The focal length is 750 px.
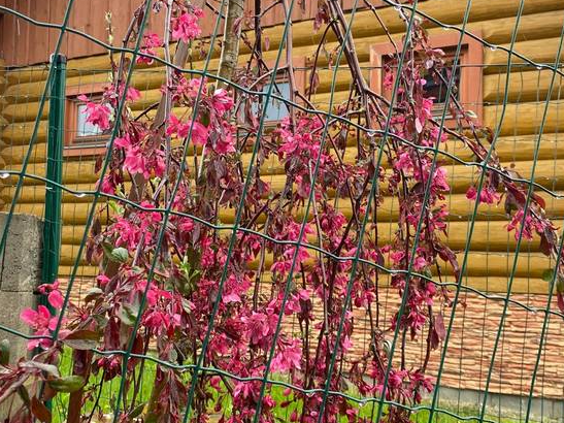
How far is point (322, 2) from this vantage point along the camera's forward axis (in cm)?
237

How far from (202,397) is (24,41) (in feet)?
23.1

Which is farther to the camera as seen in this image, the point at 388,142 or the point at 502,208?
the point at 502,208

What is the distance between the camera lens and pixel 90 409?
3761 mm

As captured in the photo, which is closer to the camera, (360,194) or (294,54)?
(360,194)

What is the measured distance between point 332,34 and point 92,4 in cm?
281

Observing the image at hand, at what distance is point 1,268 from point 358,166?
210 cm

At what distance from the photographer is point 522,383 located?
469 cm

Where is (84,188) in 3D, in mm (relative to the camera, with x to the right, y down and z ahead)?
(-1917, -225, 7235)

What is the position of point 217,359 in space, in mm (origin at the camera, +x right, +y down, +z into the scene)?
(-156, 354, 1799)

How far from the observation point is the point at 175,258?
19.2ft

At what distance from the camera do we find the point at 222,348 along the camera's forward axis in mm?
1763

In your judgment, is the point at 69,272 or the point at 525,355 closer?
the point at 525,355

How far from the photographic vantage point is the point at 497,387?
16.0 feet

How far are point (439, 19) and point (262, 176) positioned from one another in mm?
1842

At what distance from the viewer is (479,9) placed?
5287mm

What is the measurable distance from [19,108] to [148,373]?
4328 mm

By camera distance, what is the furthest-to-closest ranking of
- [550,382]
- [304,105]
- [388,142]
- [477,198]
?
[550,382], [304,105], [388,142], [477,198]

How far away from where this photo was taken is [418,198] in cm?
198

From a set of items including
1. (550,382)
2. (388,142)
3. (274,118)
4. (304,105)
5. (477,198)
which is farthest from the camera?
(274,118)

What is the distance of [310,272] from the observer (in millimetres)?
1979

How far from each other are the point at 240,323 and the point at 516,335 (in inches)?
139

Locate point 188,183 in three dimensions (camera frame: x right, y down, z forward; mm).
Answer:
(-267, -81, 2131)
